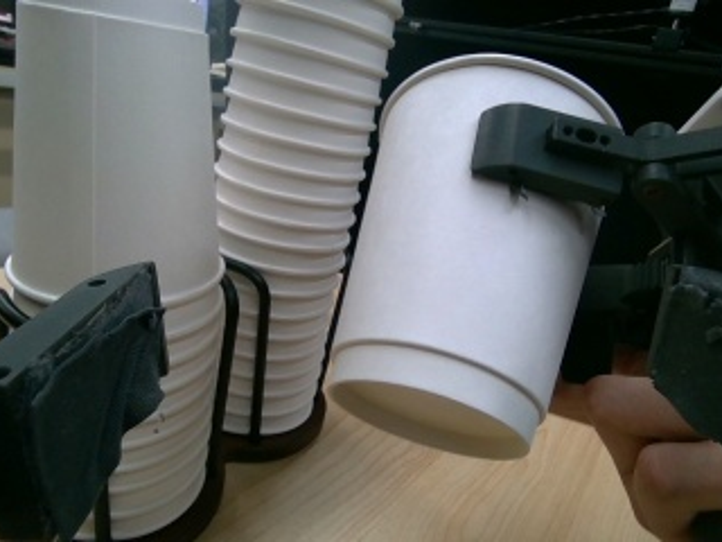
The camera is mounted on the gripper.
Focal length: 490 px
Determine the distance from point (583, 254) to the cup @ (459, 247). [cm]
4.0
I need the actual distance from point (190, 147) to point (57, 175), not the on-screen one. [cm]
4.6
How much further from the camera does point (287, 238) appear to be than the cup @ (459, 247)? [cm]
13.5
